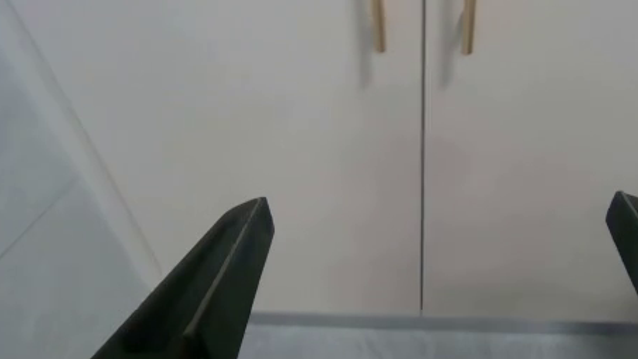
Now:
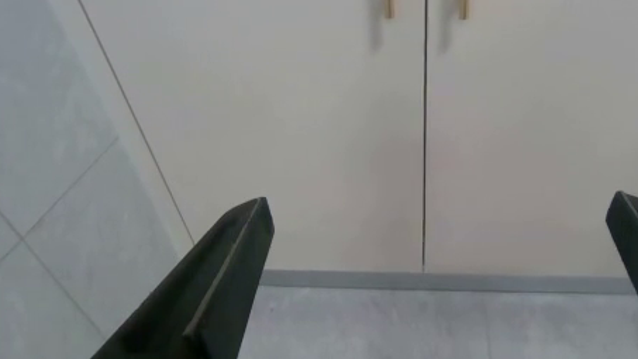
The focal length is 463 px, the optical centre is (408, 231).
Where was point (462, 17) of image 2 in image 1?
[466, 51]
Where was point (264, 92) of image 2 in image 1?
[240, 130]
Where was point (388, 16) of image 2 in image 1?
[379, 50]
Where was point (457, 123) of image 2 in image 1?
[459, 164]
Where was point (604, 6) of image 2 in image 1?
[631, 38]
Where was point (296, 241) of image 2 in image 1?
[281, 284]
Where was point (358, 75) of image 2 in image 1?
[346, 112]
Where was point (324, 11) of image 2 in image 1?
[306, 43]
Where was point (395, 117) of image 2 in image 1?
[388, 157]
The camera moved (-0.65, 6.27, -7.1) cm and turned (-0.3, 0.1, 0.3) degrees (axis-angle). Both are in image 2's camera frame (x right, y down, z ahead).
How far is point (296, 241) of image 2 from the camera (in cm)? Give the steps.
Match in image 1: (281, 284)
Lens distortion: small
Without the rotation = (281, 284) rotated by (0.3, -0.1, -0.3) degrees = (280, 282)
Disparity in y = 282 - 241 = 41 px
Pixels from centre = 282 - 231 = 51 px
Depth = (focal length × move down - pixels from centre × move ahead) / disparity = (463 × 6.27 - 51 × (-7.1)) / 41 = (2903.01 - (-362.1)) / 41 = 3265.11 / 41 = 79.6 cm
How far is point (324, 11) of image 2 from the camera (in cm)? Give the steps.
Match in image 1: (306, 43)
Lens distortion: small
Without the rotation = (306, 43) rotated by (0.3, -0.1, -0.3) degrees = (304, 41)
Disparity in y = 41 - 11 = 30 px
Pixels from centre = 41 - 231 = -190 px
Depth = (focal length × move down - pixels from centre × move ahead) / disparity = (463 × 6.27 - (-190) × (-7.1)) / 30 = (2903.01 - 1349) / 30 = 1554.01 / 30 = 51.8 cm
